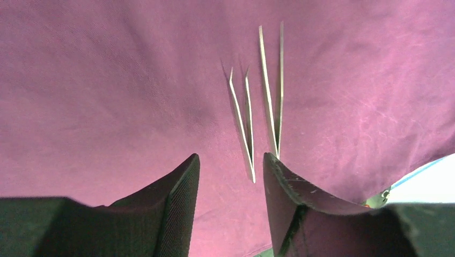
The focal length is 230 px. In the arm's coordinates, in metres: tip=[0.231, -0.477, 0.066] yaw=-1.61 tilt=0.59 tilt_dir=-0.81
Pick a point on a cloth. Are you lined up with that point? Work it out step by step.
Cloth: pixel (116, 66)
Where the gripper would land: (208, 130)
Offset right in the image ≈ -0.057 m
Offset up in the image ≈ 0.055 m
Image right, in the arm's axes = (cos(yaw), sin(yaw)) = (cos(-1.61), sin(-1.61)) = (-0.039, -0.999)
Image up, in the arm's axes = (-sin(yaw), cos(yaw)) = (0.999, -0.039)
Move = offset right × image right + offset up × image up = -0.057 × (-0.039, -0.999) + 0.055 × (0.999, -0.039) = (0.057, 0.055) m
Target = tip + move = (0.231, -0.477) + (0.057, 0.055) = (0.288, -0.422) m
Distance to move = √(0.057² + 0.055²) = 0.079 m
Lined up (within 0.02 m)? 0.079 ≥ 0.02, so no
